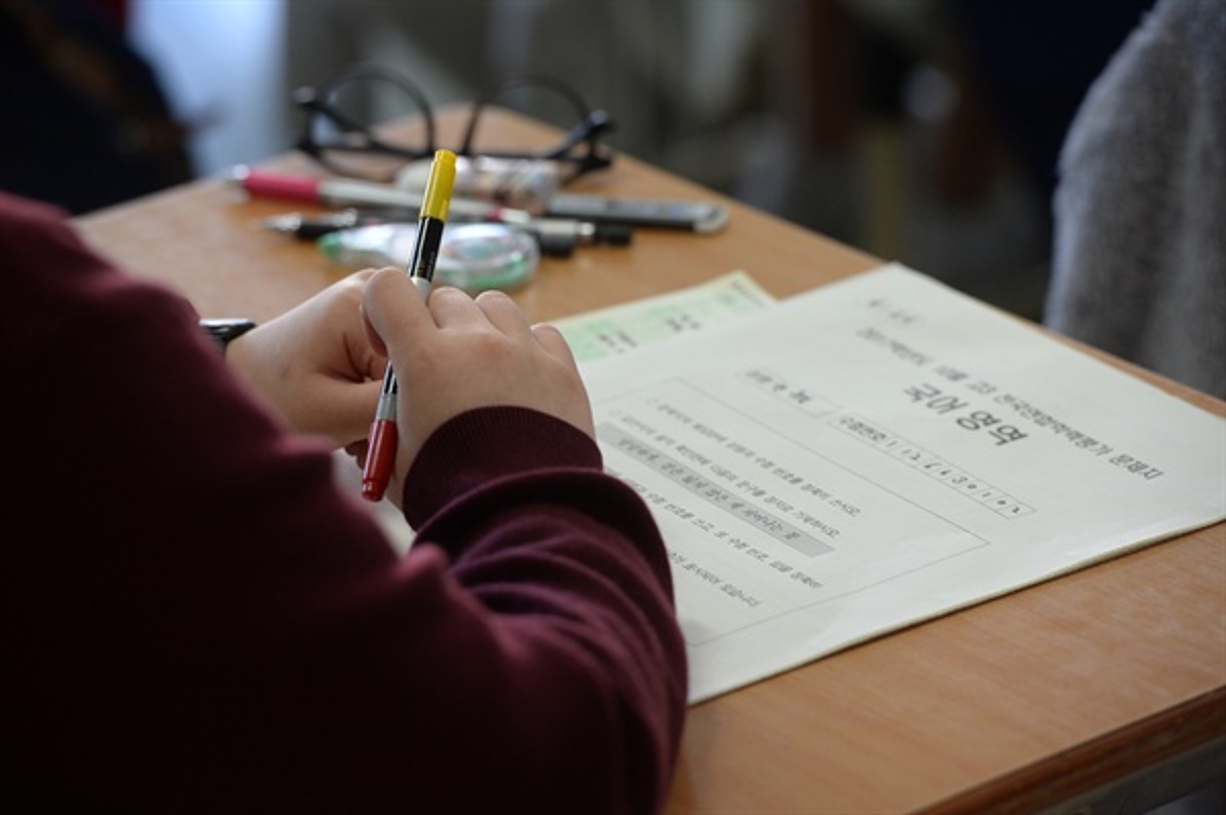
Camera-to-eyeglasses located at x=413, y=137 range? Use a full sentence.
As far as I can tell, the eyeglasses located at x=413, y=137 are 1.3 m from the camera.
